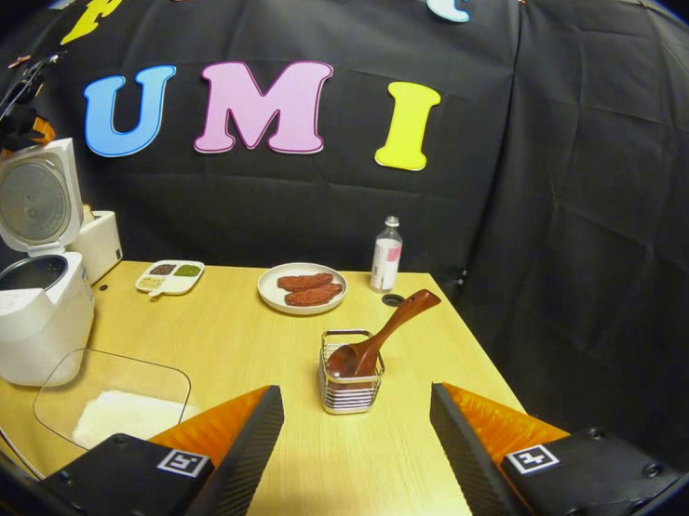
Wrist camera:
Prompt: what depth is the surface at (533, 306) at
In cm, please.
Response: Maybe 78.9 centimetres.

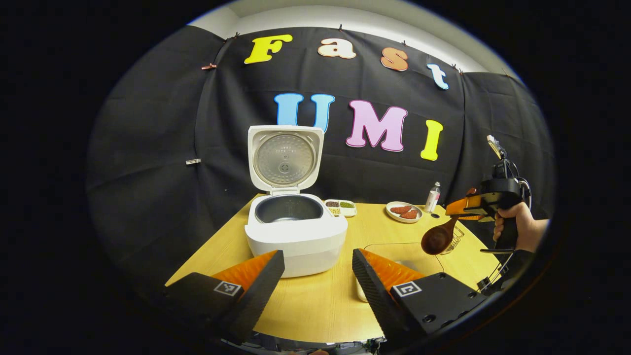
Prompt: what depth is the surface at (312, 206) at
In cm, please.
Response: Maybe 51.2 centimetres.

